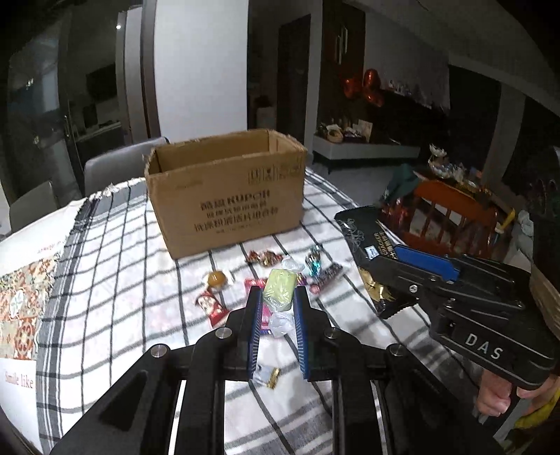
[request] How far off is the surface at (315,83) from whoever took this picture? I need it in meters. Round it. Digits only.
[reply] 2.07
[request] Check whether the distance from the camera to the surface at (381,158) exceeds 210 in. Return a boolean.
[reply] false
